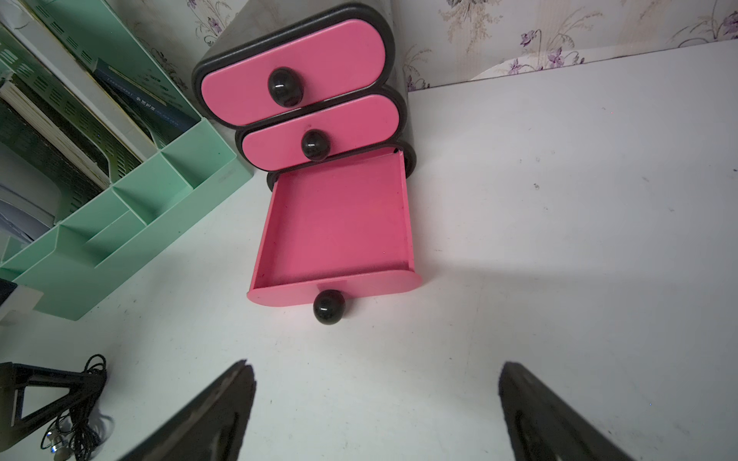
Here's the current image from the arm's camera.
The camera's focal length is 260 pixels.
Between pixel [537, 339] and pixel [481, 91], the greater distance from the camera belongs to pixel [481, 91].
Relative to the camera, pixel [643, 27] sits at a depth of 0.356 m.
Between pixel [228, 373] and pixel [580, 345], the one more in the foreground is pixel [228, 373].
